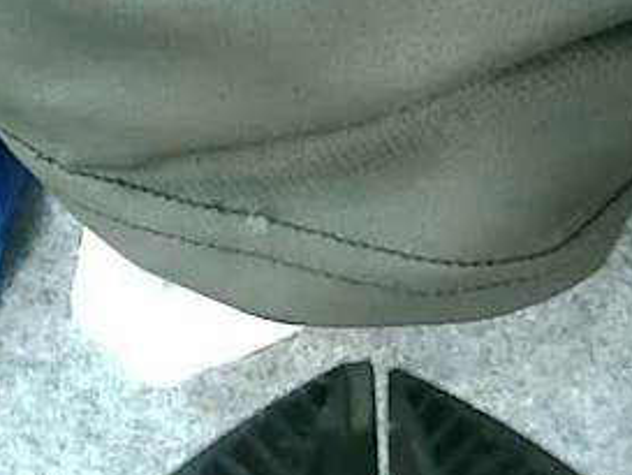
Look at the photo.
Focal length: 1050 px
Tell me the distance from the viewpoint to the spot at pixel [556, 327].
0.184 metres, roughly.

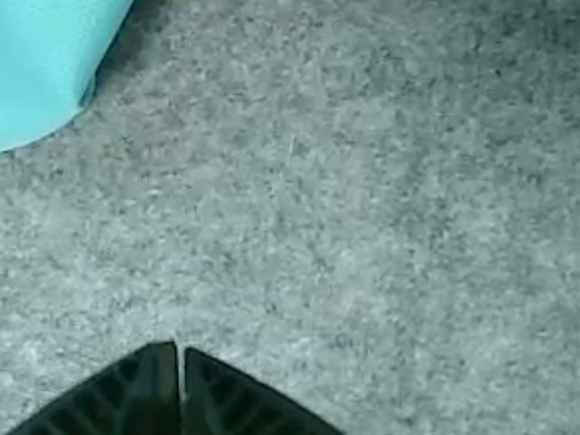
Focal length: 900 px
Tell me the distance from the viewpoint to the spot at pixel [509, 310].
0.214 metres, roughly.

